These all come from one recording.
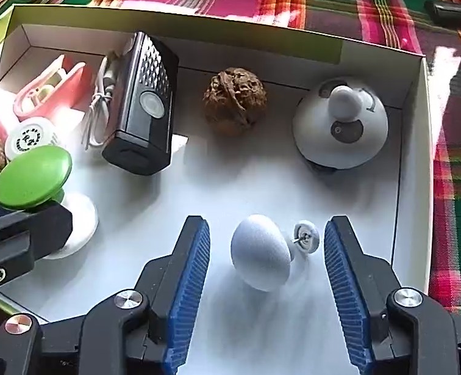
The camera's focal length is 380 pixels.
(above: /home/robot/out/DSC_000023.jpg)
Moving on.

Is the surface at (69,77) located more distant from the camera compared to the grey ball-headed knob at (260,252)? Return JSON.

{"answer": true}

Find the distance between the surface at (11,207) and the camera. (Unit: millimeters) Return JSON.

{"answer_mm": 118}

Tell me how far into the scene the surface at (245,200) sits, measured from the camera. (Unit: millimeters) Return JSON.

{"answer_mm": 151}

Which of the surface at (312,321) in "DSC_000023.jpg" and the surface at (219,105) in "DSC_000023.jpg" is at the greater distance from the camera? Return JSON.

{"answer": "surface at (219,105) in \"DSC_000023.jpg\""}

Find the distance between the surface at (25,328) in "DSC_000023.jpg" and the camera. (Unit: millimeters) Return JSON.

{"answer_mm": 73}

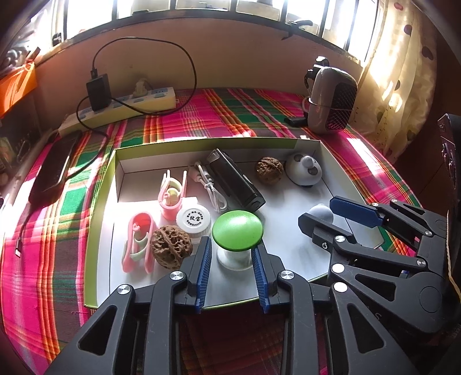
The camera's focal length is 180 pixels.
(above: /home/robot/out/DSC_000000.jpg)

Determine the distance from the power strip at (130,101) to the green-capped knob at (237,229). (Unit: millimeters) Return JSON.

{"answer_mm": 315}

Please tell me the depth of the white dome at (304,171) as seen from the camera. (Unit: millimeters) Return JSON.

{"answer_mm": 183}

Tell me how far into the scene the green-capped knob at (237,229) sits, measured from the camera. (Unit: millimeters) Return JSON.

{"answer_mm": 113}

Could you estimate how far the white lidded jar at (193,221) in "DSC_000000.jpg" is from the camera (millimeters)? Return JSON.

{"answer_mm": 129}

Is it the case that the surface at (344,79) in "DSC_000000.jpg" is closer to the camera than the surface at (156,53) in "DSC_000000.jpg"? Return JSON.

{"answer": true}

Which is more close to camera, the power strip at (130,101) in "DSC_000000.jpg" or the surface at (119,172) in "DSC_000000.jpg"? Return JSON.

{"answer": "surface at (119,172) in \"DSC_000000.jpg\""}

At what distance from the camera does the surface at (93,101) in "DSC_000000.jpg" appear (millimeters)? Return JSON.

{"answer_mm": 226}

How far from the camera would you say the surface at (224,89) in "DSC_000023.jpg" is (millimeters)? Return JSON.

{"answer_mm": 150}

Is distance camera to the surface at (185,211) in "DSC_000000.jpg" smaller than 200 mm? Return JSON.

{"answer": true}

